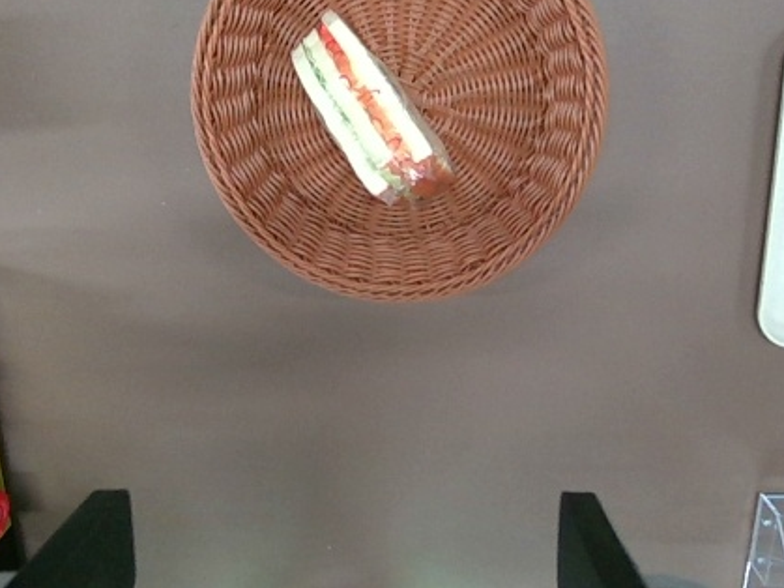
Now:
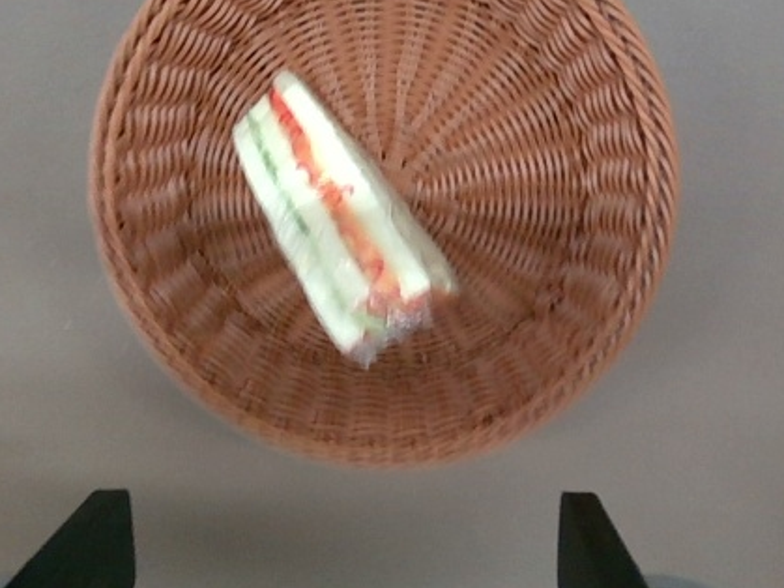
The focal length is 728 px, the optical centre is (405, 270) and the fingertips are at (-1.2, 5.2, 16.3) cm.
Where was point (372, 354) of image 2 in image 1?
[393, 198]
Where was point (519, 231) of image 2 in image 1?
[497, 131]
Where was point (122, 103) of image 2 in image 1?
[216, 32]
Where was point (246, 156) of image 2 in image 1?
[302, 71]
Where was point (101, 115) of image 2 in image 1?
[201, 40]
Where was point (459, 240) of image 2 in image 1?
[454, 136]
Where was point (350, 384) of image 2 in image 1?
[373, 243]
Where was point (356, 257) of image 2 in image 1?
[382, 135]
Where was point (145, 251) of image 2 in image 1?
[228, 142]
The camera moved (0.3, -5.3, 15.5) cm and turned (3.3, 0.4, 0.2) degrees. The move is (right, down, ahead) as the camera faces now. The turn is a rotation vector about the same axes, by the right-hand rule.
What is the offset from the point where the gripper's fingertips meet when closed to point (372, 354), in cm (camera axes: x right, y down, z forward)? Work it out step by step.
Same point in image 1: (393, 198)
Lens distortion: small
Without the rotation = (393, 198) rotated by (-3.3, -0.4, -0.2) degrees = (388, 240)
Parallax in y = 240 - 354 = -114 px
Pixels from centre = 240 - 270 = -30 px
Depth = (focal length * move down - pixels from centre * move ahead) / parallax = (728 * (-5.3) - (-30) * 15.5) / (-114) = (-3858.4 - (-465)) / (-114) = -3393.4 / (-114) = 29.8 cm
Right of the camera = (x - centre x) * depth / focal length = (372 - 405) * 29.8 / 728 = -1.4 cm
Down from the camera = (y - centre y) * depth / focal length = (354 - 270) * 29.8 / 728 = 3.4 cm
Offset = (right, down, depth) - fingertips = (-1.4, 3.4, 29.8) - (-1.2, 5.2, 16.3) = (-0.2, -1.8, 13.5) cm
Between the fingers? no
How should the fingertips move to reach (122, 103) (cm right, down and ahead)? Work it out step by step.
Same point in image 1: (216, 32)
Lens distortion: small
Without the rotation = (216, 32) rotated by (-3.3, -0.4, -0.2) degrees = (213, 78)
Parallax in x = 213 - 122 = 91 px
Pixels from centre = 213 - 405 = -192 px
Depth = (focal length * move right - pixels from centre * move ahead) / parallax = (728 * 0.3 - (-192) * 15.5) / 91 = (218.4 - (-2976)) / 91 = 3194.4 / 91 = 35.1 cm
Right of the camera = (x - centre x) * depth / focal length = (122 - 405) * 35.1 / 728 = -13.6 cm
Down from the camera = (y - centre y) * depth / focal length = (103 - 270) * 35.1 / 728 = -8.1 cm
Offset = (right, down, depth) - fingertips = (-13.6, -8.1, 35.1) - (-1.2, 5.2, 16.3) = (-12.4, -13.3, 18.8) cm
Between the fingers? no
